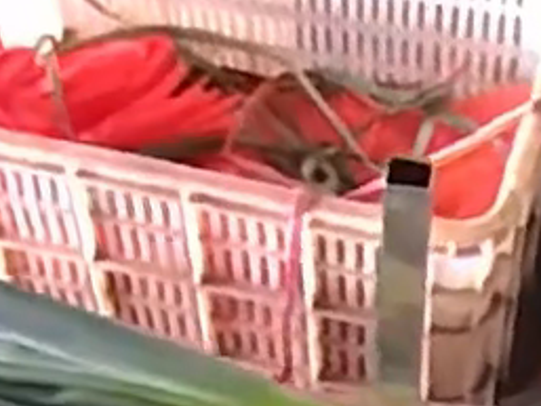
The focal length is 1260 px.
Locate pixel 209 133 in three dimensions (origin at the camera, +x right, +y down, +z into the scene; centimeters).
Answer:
(-5.2, -5.9, 109.7)

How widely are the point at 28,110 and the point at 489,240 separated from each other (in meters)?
0.370

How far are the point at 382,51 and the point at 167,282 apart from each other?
343 mm

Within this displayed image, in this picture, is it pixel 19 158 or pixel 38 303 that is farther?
pixel 19 158

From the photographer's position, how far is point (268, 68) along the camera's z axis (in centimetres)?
120.0

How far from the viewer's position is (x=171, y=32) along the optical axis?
121.6 centimetres

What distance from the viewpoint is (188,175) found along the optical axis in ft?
2.814

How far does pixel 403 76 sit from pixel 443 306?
0.377 meters

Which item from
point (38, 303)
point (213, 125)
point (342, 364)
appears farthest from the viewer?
point (213, 125)

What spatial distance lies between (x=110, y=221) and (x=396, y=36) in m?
0.352

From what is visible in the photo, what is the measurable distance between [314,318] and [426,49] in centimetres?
33.7

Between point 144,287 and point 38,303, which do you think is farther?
point 144,287

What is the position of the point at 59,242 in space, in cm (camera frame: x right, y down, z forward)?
(-15.5, 3.0, 94.9)

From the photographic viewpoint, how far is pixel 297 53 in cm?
120.6

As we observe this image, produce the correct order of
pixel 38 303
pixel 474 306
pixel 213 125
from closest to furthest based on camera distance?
pixel 38 303
pixel 474 306
pixel 213 125

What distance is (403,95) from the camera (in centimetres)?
115.1

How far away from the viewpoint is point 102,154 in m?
0.879

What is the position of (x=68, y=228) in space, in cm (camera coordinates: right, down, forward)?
(-14.7, 1.9, 93.7)

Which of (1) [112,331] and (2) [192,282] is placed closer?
(1) [112,331]

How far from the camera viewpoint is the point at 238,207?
2.787 feet

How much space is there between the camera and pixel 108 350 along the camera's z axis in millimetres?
751

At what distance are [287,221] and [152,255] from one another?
0.422 ft

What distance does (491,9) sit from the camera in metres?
1.076
